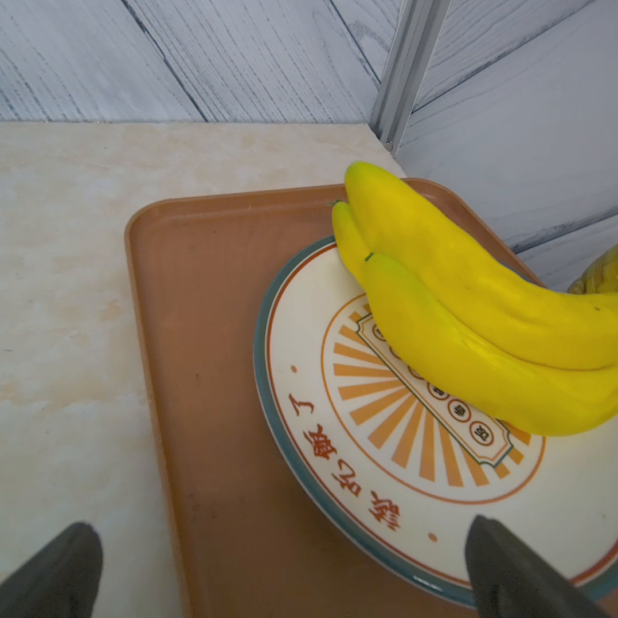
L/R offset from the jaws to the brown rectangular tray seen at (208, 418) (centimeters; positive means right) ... -3.8
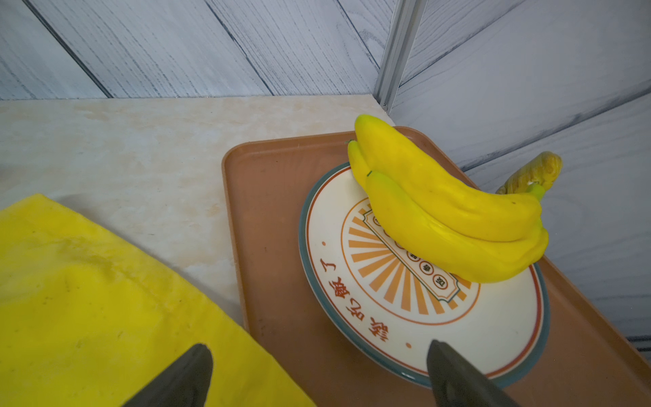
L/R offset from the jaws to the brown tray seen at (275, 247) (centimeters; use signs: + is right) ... -4.1
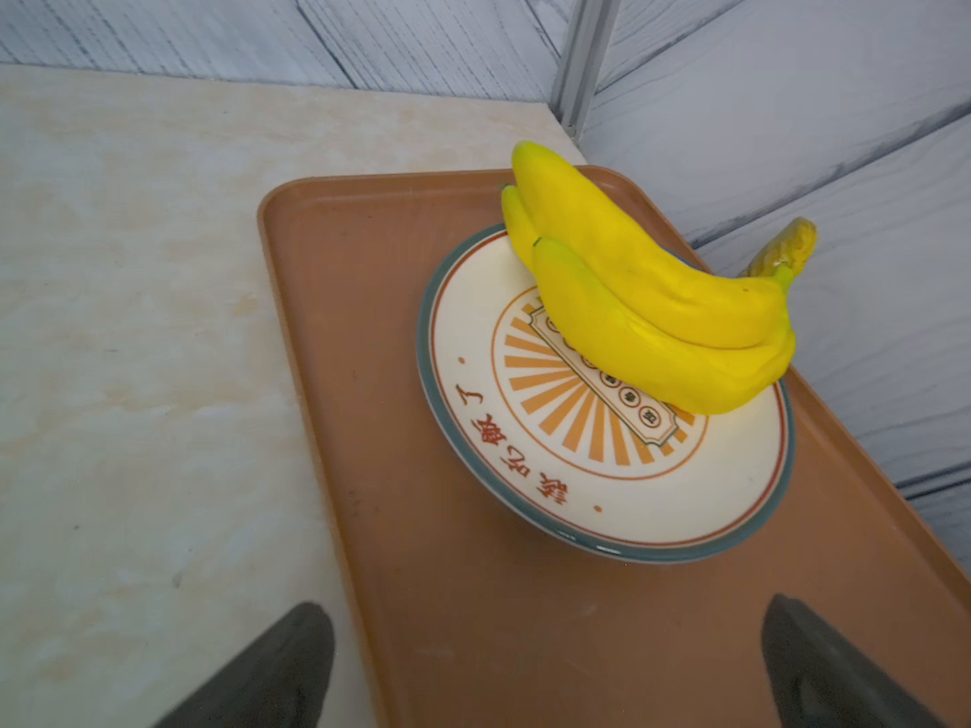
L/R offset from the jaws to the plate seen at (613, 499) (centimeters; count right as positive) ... 2.5
